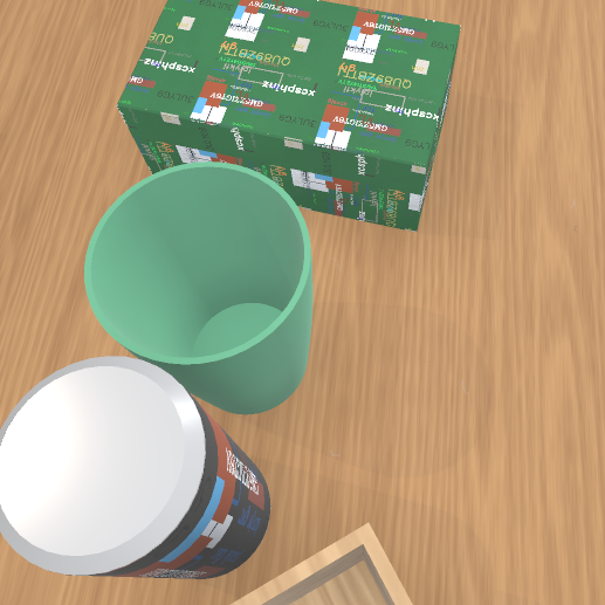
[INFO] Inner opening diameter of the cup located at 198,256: 6.8 centimeters
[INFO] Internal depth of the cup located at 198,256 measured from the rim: 10.0 centimeters
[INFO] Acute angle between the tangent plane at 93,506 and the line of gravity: 90 degrees
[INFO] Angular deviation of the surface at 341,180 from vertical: 0 degrees
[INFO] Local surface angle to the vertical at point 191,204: 4 degrees
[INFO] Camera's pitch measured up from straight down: 23 degrees
